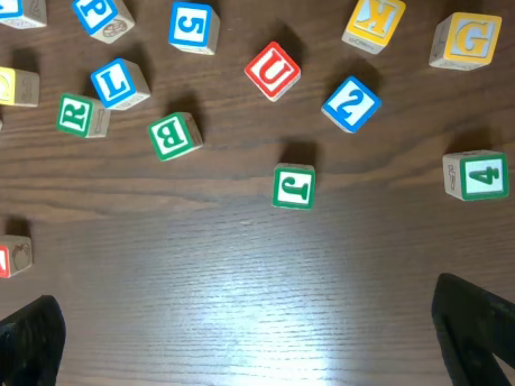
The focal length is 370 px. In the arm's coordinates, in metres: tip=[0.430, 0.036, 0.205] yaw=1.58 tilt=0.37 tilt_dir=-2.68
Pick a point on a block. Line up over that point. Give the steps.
Block: pixel (467, 33)
Spot straight below the gripper: (277, 205)
Offset right in the image ≈ 0.123 m
Offset up in the image ≈ 0.119 m
Image right, in the arm's axes = (cos(yaw), sin(yaw)) = (cos(1.58), sin(1.58)) = (-0.009, 1.000)
Image up, in the arm's axes = (-sin(yaw), cos(yaw)) = (-1.000, -0.009)
Move = offset right · image right + offset up · image up = 0.123 · (-0.009, 1.000) + 0.119 · (-1.000, -0.009) = (-0.120, 0.122) m
Target = tip + move = (0.430, 0.036) + (-0.120, 0.122) = (0.310, 0.158) m
Length of the move = √((-0.120)² + 0.122²) = 0.171 m
Lined up already (within 0.02 m)? 0.171 ≥ 0.02, so no
